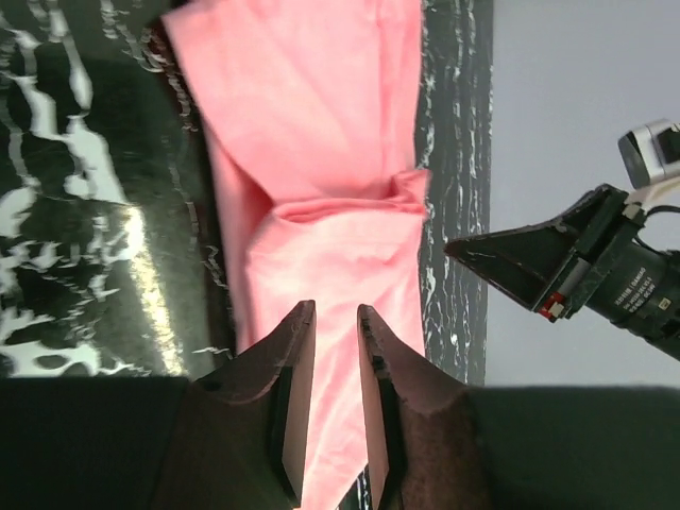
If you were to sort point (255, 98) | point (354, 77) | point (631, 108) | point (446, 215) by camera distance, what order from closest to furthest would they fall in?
1. point (255, 98)
2. point (354, 77)
3. point (446, 215)
4. point (631, 108)

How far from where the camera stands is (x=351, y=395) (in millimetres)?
293

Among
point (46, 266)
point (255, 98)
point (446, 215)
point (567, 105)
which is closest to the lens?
point (46, 266)

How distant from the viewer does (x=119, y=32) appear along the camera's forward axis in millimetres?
145

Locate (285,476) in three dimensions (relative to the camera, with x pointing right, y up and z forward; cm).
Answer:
(-1.1, -4.2, 7.9)

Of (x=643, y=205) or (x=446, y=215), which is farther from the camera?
(x=446, y=215)

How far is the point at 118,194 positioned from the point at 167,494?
0.141m

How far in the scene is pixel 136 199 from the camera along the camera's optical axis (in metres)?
0.157

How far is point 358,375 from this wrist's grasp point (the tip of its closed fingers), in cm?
16.0

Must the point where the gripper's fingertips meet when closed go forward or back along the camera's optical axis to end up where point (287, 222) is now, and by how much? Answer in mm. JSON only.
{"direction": "forward", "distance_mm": 50}

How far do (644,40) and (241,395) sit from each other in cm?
69.4

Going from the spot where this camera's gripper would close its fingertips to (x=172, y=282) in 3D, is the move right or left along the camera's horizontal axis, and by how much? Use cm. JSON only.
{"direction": "left", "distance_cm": 7.0}

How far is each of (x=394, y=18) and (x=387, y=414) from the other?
0.959 feet

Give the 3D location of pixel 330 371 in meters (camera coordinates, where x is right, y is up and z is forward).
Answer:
(-0.007, -0.072, 0.266)

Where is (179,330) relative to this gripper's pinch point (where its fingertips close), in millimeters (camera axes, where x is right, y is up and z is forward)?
(-69, -12, 31)

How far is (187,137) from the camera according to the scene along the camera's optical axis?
0.173 metres

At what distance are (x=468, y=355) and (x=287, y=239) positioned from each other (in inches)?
19.50

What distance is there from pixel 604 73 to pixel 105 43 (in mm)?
641

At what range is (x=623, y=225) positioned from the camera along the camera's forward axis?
27.2 cm

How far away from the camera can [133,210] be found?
157 millimetres

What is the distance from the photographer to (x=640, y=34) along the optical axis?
535mm

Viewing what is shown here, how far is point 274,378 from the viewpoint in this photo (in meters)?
0.078

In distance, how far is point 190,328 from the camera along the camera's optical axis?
0.608 feet

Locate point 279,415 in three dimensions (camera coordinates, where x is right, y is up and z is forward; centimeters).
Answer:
(-1.0, -2.7, 7.0)

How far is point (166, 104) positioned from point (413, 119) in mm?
219

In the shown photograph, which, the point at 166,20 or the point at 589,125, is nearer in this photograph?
the point at 166,20

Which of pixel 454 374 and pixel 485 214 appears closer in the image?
pixel 454 374
